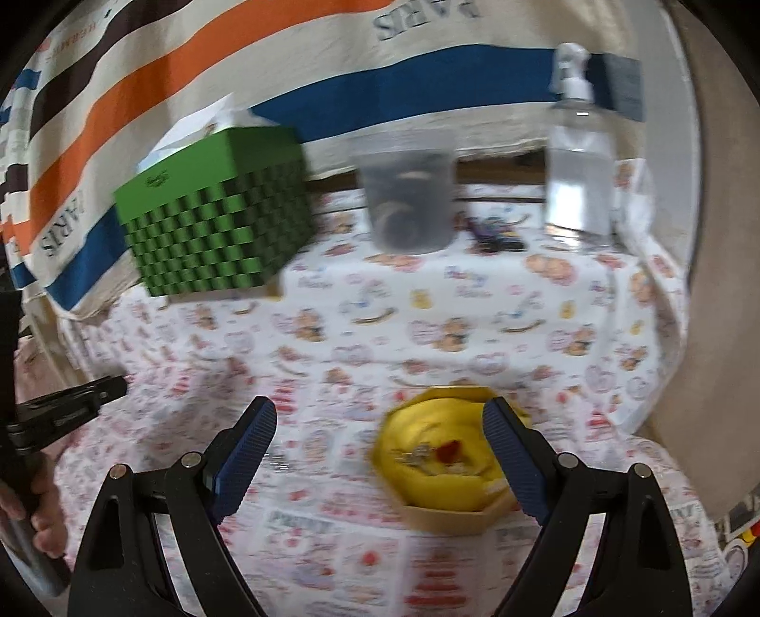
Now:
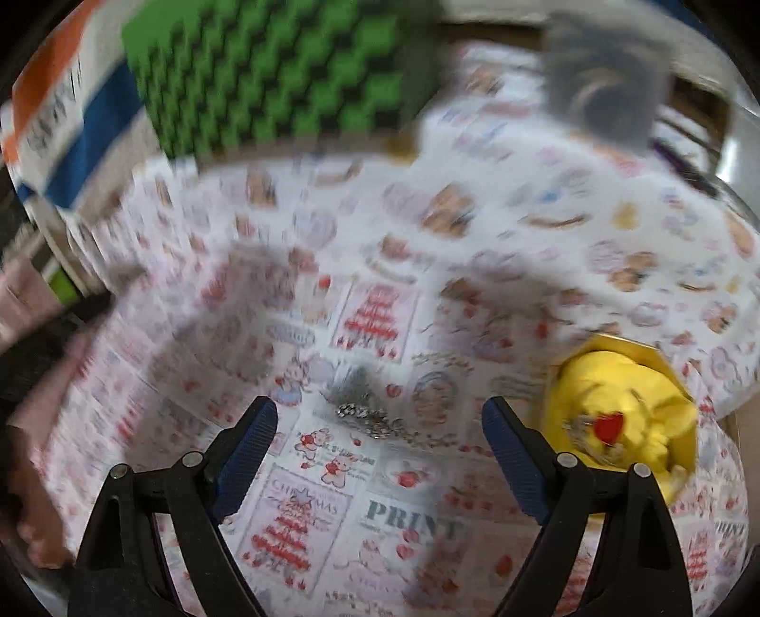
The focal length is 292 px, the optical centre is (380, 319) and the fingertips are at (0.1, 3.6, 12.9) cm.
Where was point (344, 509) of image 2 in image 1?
[257, 517]
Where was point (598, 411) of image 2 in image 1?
[438, 442]
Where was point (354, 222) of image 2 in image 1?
[262, 339]
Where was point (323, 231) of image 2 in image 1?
[246, 346]
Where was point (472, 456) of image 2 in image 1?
[340, 481]
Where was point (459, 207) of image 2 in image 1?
[313, 321]
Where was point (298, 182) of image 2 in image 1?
[225, 314]
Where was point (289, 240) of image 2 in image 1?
[227, 352]
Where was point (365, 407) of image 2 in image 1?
[274, 454]
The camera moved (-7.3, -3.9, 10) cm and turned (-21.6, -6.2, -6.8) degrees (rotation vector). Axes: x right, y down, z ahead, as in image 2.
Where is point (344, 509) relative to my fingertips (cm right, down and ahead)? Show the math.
Match in image 1: (257, 517)
Lens distortion: too large to triangulate
Depth by eye ≈ 14.2 cm
Right of the camera ≈ -2.1 cm
Down from the camera ≈ 11.0 cm
From the fingertips = (right, down, depth) - fingertips = (-2.1, 11.0, 14.2) - (0.1, 3.6, 12.9) = (-2.2, 7.4, 1.3) cm
Is that point where the fingertips would close? no
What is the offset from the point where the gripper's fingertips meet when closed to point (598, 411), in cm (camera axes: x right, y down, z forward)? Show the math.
Match in image 1: (438, 442)
Lens distortion: too large to triangulate
Depth by eye ≈ 14.0 cm
Right of the camera ≈ 13.8 cm
Down from the camera ≈ 5.8 cm
From the fingertips = (right, down, depth) - fingertips = (13.8, 5.8, 14.0) - (0.1, 3.6, 12.9) = (13.7, 2.2, 1.1) cm
Is that point where the fingertips would close? no
